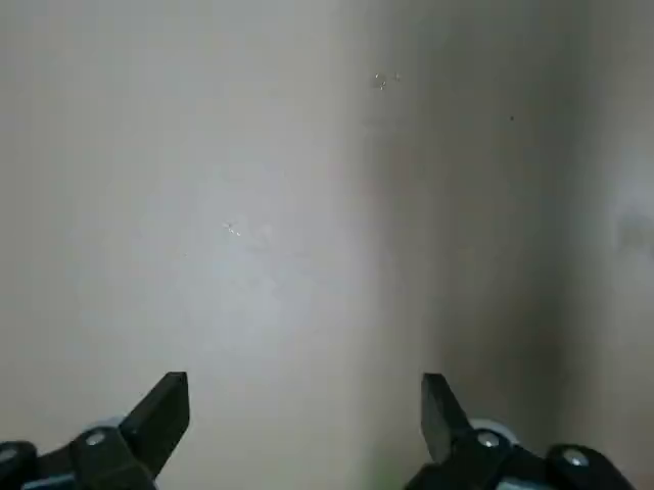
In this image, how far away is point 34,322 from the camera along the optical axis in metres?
0.565

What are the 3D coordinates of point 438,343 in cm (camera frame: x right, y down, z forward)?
(16.0, 13.5, 57.4)

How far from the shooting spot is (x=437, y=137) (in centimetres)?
51.2

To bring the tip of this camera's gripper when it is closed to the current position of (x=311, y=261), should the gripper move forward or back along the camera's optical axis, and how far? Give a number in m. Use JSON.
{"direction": "forward", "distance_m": 0.391}

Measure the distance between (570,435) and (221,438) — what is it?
54.0 centimetres

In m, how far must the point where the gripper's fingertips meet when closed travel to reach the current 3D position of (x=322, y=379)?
0.451

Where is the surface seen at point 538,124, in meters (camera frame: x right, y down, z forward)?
(0.270, -0.164, 0.508)

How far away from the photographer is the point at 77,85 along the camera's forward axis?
49.5cm

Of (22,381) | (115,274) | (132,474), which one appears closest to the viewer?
(132,474)

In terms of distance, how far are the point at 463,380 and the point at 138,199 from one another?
1.732 feet

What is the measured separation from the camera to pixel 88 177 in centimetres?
52.1

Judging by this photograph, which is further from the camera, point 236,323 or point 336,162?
point 236,323

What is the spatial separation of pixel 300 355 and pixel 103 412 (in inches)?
12.46

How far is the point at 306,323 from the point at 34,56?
0.485 meters

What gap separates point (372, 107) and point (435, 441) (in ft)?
1.479

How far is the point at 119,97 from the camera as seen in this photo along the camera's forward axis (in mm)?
499

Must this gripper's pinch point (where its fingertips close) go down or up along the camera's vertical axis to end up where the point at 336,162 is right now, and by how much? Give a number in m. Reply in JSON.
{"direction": "up", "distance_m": 0.165}

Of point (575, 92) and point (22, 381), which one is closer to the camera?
point (575, 92)

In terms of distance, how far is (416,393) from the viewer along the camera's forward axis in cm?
58.9

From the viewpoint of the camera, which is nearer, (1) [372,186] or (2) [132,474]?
(2) [132,474]

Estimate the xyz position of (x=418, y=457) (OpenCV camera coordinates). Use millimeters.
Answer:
(140, 324, 614)

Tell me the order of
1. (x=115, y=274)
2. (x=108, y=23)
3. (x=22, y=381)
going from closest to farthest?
(x=108, y=23) → (x=115, y=274) → (x=22, y=381)

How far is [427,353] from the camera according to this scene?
577mm

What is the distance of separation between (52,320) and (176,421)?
0.555m

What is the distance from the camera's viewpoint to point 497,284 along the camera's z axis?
1.822ft

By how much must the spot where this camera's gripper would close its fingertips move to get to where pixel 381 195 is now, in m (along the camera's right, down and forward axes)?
(0.078, -0.124, 0.372)

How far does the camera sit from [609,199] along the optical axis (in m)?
0.530
